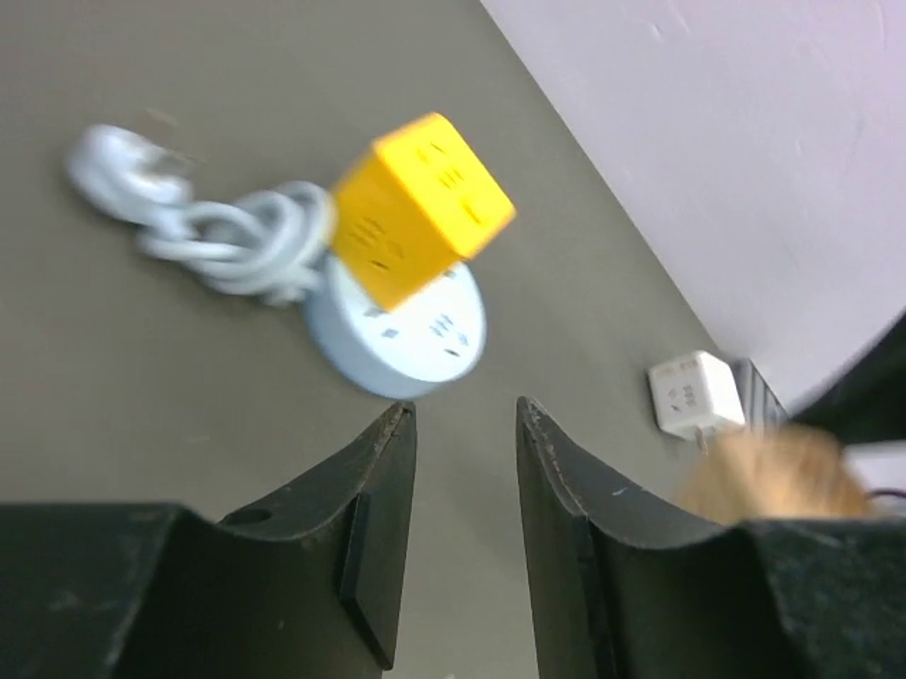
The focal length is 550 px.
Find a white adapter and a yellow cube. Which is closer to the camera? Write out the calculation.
White adapter: at (694, 388), depth ≈ 46.9 cm
Yellow cube: at (419, 204), depth ≈ 23.1 cm
Compare the depths: 23.1 < 46.9
Closer to the camera: yellow cube
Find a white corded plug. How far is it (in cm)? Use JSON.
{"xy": [262, 244], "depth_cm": 23.8}
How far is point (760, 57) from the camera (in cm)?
53.3
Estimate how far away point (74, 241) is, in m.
0.216
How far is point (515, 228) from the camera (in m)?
0.450
